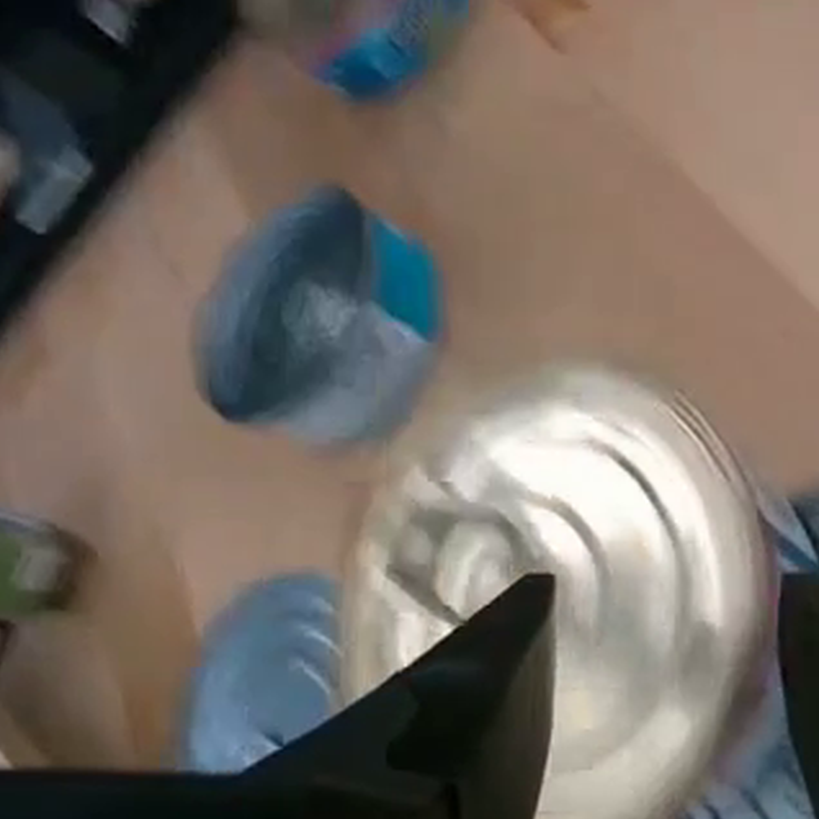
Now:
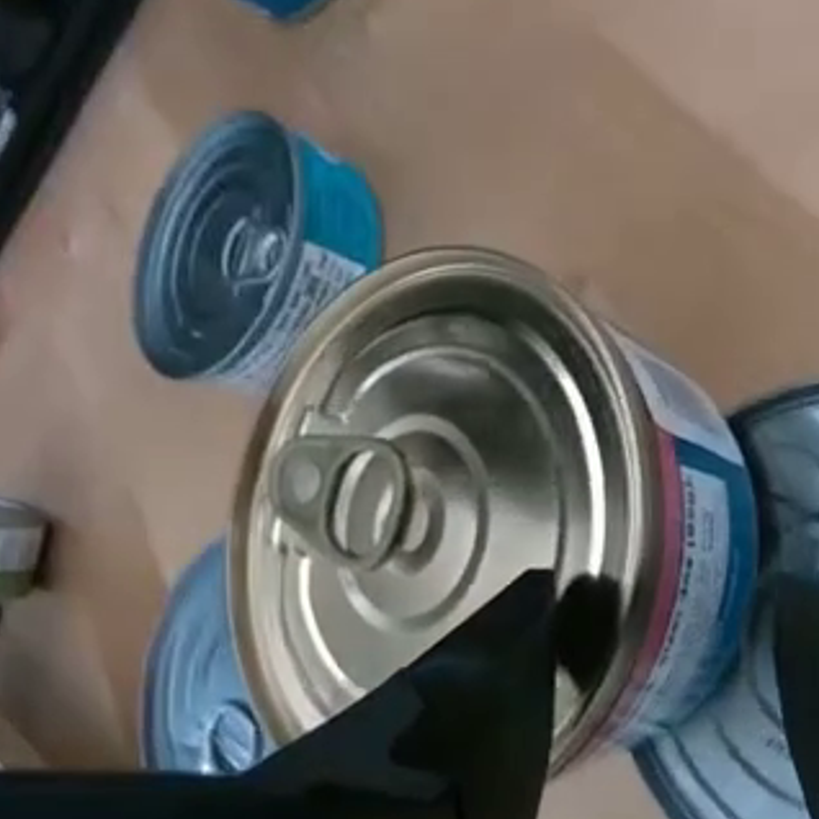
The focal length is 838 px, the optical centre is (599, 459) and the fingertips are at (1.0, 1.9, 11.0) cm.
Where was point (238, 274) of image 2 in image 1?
[302, 329]
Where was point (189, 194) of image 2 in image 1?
[263, 255]
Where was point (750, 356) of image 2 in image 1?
[796, 453]
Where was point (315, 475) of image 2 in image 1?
[428, 541]
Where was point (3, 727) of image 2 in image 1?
[17, 735]
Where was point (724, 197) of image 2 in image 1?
[775, 314]
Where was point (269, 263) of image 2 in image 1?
[333, 323]
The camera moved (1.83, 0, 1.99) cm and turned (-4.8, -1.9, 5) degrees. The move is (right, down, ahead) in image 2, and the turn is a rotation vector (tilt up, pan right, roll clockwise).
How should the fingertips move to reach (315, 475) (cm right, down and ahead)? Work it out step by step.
Match in image 1: (428, 541)
Lens distortion: small
With the camera's turn undone = (428, 541) rotated by (4.8, 1.9, -5) degrees = (462, 484)
Parallax in x = 462 − 315 = 147 px
Pixels from centre = 462 − 599 = -137 px
Depth = (focal length × move right − pixels from centre × move ahead) ÷ parallax = (838 × 1.83 − (-137) × 1.99) ÷ 147 = (1533.54 − (-272.63)) ÷ 147 = 1806.17 ÷ 147 = 12.3 cm
Right of the camera = (x − centre x) × depth ÷ focal length = (315 − 599) × 12.3 ÷ 838 = -4.2 cm
Down from the camera = (y − centre y) × depth ÷ focal length = (475 − 459) × 12.3 ÷ 838 = 0.2 cm
Offset = (right, down, depth) − fingertips = (-4.2, 0.2, 12.3) − (1.0, 1.9, 11.0) = (-5.2, -1.7, 1.3) cm
Between the fingers? no
